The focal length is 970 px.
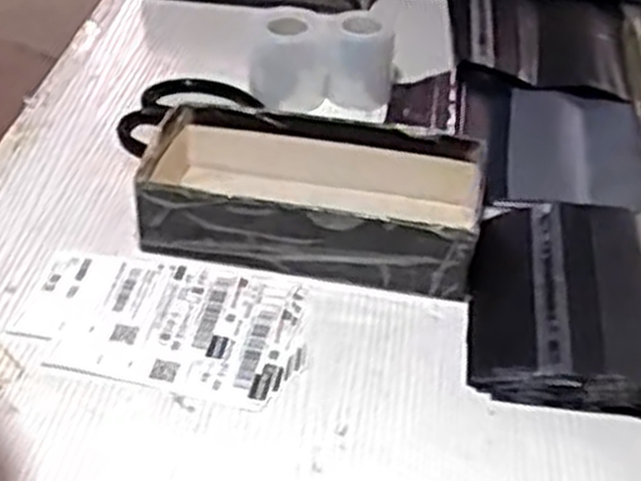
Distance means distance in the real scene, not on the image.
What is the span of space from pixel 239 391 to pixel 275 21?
32.8 centimetres

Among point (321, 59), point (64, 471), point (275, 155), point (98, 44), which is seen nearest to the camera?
point (64, 471)

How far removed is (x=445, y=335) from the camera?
1.913 ft

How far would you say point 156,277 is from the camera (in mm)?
600

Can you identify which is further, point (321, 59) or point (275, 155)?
point (321, 59)

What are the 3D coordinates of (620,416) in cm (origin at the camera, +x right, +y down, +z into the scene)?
(16.3, 9.6, 53.3)

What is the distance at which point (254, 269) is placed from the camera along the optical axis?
60.8 centimetres

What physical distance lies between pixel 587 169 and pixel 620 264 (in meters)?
0.17

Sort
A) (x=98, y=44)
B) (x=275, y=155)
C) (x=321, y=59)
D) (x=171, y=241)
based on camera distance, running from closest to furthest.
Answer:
(x=171, y=241) < (x=275, y=155) < (x=321, y=59) < (x=98, y=44)

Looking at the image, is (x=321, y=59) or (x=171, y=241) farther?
(x=321, y=59)

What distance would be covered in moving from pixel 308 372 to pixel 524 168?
318 millimetres

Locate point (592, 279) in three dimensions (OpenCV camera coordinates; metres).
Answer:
(0.166, 0.024, 0.595)

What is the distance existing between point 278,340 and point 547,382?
15.4 cm

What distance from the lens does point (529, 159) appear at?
780 mm

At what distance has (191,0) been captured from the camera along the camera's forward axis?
89.3 cm

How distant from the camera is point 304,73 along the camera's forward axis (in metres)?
0.75

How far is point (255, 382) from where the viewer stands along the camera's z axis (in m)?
0.54

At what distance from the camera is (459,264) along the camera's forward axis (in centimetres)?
57.8

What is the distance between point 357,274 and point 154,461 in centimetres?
17.3

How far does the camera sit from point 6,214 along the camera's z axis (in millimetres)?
653

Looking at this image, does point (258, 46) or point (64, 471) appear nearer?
point (64, 471)

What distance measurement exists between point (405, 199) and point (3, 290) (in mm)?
269

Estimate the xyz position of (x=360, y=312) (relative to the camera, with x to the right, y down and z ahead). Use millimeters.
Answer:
(24, 44, 593)
